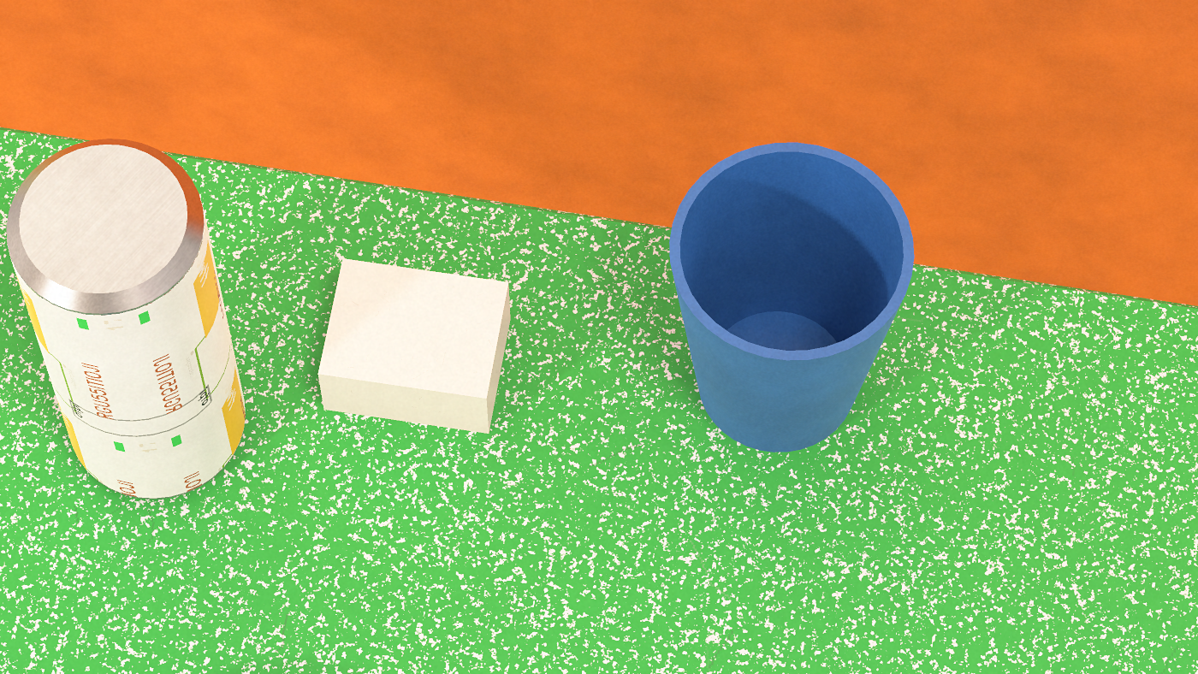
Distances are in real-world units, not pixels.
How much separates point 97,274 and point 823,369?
20.4 centimetres

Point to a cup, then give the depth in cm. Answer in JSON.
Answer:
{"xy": [787, 287], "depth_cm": 106.7}

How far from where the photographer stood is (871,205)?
101.1 cm

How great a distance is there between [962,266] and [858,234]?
513 mm

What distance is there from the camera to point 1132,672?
40.64 inches

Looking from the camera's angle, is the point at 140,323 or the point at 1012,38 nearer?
the point at 140,323

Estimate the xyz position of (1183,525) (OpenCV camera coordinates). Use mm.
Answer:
(174, 56, 1052)

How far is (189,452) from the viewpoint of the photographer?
1.03m

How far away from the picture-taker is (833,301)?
1.06 meters

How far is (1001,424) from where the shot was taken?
1067 mm

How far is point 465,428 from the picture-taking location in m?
1.06

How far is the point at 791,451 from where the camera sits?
3.486 feet

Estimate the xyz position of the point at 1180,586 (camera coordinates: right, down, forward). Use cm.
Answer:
(17.2, 7.4, 104.4)

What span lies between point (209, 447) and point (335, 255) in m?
0.09

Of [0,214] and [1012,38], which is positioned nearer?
[0,214]

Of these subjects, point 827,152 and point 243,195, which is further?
point 243,195

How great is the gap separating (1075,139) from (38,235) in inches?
23.13

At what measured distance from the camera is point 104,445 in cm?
102.0
